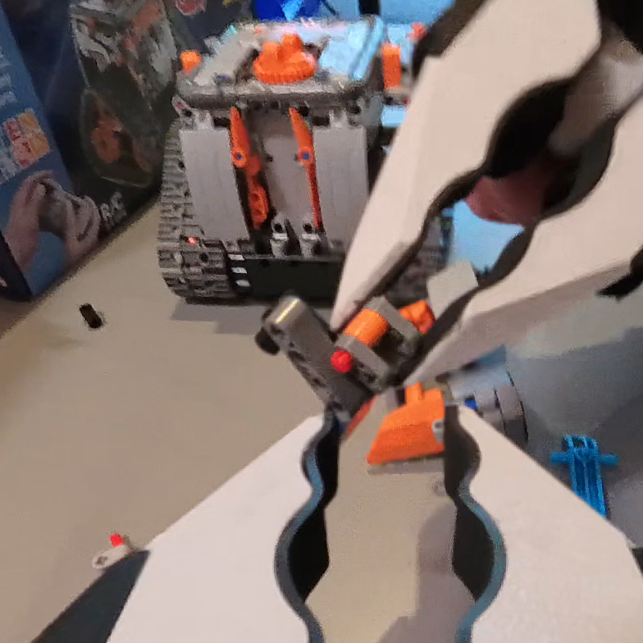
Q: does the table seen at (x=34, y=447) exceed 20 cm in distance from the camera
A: Yep
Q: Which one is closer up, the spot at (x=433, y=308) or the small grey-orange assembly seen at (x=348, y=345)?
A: The small grey-orange assembly seen at (x=348, y=345)
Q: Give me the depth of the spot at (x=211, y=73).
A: 35.4 cm
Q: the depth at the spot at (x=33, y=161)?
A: 42.6 cm
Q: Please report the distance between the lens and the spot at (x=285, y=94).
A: 32.9 cm
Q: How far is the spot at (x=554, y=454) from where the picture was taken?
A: 27.0 cm
